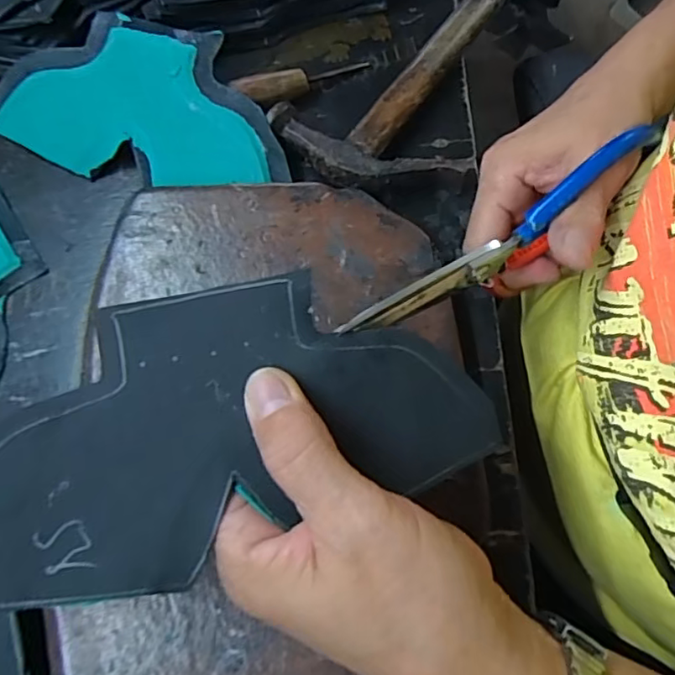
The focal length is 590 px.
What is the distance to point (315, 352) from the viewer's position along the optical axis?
0.208 m

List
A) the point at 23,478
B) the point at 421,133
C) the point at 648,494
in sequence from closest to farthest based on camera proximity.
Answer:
1. the point at 23,478
2. the point at 648,494
3. the point at 421,133

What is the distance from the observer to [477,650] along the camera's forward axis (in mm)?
174

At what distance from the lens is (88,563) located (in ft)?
0.633

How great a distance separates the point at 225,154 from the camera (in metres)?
0.328

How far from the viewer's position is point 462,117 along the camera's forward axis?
1.132ft

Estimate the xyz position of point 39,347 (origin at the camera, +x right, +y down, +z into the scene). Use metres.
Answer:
(-0.146, 0.003, 0.312)

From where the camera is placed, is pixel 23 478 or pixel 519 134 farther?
pixel 519 134

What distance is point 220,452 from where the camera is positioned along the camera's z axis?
20.3cm

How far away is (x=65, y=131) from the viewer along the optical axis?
340mm

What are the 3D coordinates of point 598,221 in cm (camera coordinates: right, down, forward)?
(10.7, -4.8, 22.6)

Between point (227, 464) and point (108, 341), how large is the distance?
0.190 feet

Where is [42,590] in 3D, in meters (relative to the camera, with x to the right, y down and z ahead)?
(-0.083, 0.071, 0.190)

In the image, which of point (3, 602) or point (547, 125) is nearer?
point (3, 602)

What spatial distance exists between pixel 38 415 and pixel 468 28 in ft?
1.028

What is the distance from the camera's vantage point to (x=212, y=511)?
0.651 ft

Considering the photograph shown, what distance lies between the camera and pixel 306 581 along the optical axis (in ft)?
0.592

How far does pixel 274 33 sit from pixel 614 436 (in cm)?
31.5

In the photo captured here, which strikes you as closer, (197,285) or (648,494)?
(648,494)

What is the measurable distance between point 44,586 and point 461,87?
1.065 feet

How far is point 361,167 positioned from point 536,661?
0.231 metres

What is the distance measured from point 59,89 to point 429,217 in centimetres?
22.3

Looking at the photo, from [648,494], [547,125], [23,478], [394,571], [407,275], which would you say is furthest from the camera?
[407,275]
